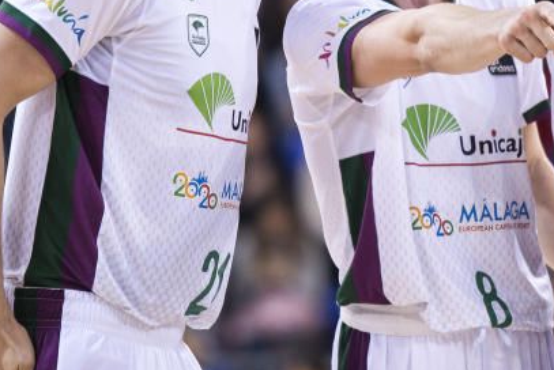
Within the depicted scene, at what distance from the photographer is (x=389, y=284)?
9.30 metres

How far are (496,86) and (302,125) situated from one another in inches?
25.3

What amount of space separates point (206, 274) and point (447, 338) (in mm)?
972

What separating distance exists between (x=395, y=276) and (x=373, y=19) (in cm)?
75

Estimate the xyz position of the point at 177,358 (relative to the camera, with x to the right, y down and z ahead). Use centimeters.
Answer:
(-26, 46, 854)

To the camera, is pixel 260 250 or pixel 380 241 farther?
pixel 260 250

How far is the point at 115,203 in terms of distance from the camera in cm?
834

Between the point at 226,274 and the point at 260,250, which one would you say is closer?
the point at 226,274

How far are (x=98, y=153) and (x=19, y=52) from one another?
0.40m

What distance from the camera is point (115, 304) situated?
8258mm

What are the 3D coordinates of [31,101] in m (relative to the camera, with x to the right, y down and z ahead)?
(-0.65, -0.22, 8.58)

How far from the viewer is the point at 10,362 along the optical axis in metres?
8.02

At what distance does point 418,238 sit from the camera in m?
9.30

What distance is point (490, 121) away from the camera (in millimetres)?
9519

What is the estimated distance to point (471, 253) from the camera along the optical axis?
30.5ft

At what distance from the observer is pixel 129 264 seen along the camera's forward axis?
8.34m

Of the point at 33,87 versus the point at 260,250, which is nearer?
the point at 33,87

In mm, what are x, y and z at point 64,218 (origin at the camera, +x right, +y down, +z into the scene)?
(-543, 85, 8309)

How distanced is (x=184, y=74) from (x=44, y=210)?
571mm

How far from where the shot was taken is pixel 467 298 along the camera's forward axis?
9231 millimetres

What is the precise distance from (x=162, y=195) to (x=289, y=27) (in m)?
1.42
